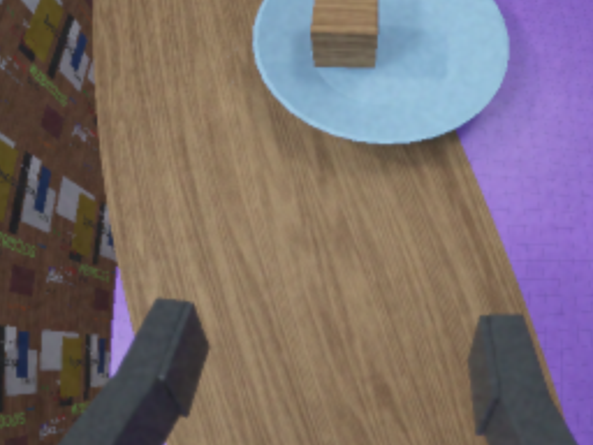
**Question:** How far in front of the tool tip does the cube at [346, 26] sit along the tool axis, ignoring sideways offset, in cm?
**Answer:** 21.3 centimetres.

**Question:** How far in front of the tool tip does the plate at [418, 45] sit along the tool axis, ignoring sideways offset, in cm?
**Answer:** 25.5 centimetres.

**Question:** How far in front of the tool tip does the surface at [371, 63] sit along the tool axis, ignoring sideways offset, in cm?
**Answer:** 23.0 centimetres.

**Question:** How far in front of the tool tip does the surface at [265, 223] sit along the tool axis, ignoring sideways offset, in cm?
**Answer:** 15.0 centimetres.

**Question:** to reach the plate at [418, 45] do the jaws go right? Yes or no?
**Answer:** Yes.

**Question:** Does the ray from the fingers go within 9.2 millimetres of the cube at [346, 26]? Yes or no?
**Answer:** No.

